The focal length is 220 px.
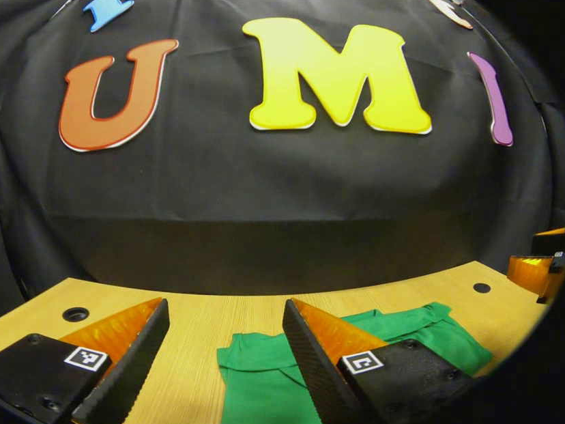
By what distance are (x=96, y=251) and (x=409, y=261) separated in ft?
2.474

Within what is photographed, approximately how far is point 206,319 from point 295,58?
598 millimetres

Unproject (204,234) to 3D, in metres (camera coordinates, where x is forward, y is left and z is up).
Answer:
(0.390, 0.146, -0.048)

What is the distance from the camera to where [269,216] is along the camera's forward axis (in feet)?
1.227

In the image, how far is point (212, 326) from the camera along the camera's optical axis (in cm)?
32.3

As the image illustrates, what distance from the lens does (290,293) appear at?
0.439 m

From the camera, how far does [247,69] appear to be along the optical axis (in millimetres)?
327

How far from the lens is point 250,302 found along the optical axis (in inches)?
16.12

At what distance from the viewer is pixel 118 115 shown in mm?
301

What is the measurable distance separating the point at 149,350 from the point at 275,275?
1.200ft

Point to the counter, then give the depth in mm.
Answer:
(216, 311), 369 mm

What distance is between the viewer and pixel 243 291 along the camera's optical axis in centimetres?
42.5

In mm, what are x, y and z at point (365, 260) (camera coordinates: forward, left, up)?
(444, -184, -116)

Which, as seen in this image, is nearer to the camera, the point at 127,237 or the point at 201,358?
the point at 201,358

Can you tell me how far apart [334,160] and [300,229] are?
0.157 meters

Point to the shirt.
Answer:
(264, 392)

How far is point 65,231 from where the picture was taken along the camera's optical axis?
343 mm
